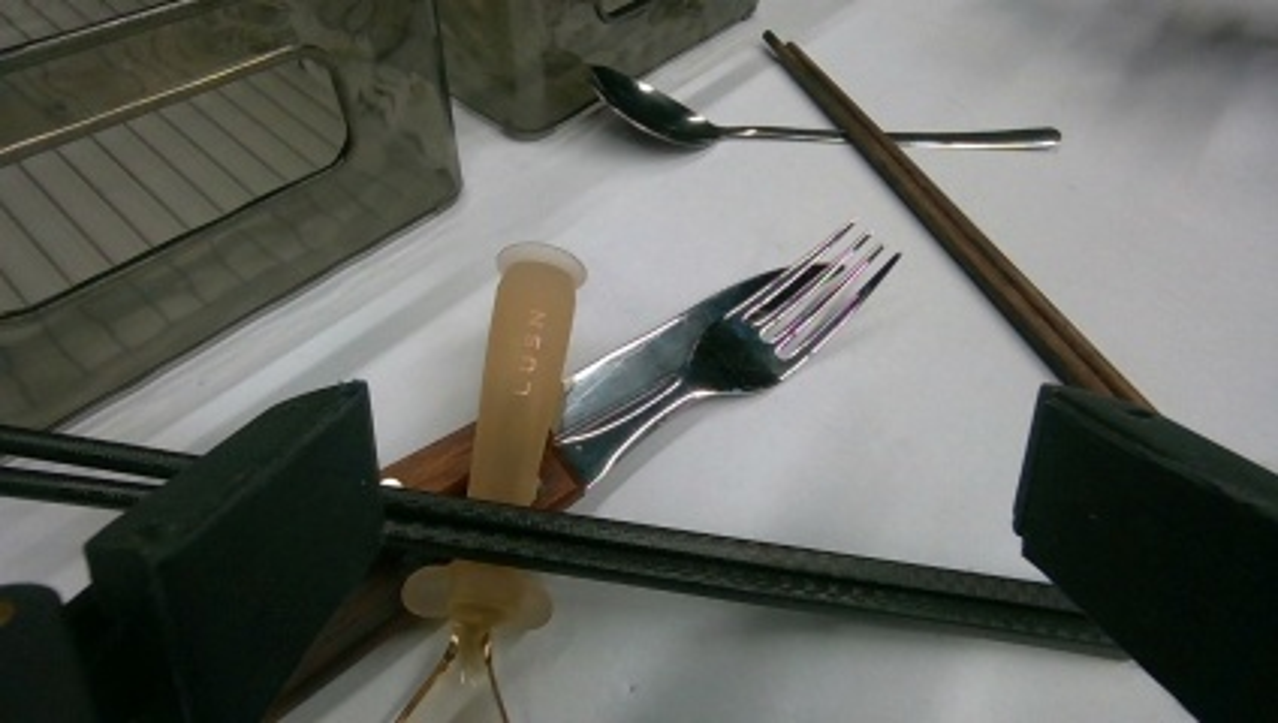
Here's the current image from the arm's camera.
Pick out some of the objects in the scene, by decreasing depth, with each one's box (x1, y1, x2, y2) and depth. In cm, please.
1. silver spoon: [591, 66, 1061, 151], 22.4 cm
2. gray translucent plastic bin: [0, 0, 461, 428], 20.1 cm
3. brown wooden chopsticks: [763, 30, 1151, 407], 19.3 cm
4. silver fork: [558, 223, 898, 479], 18.0 cm
5. beige plastic handle utensil: [398, 241, 585, 720], 14.2 cm
6. black chopsticks: [0, 428, 1121, 654], 12.3 cm

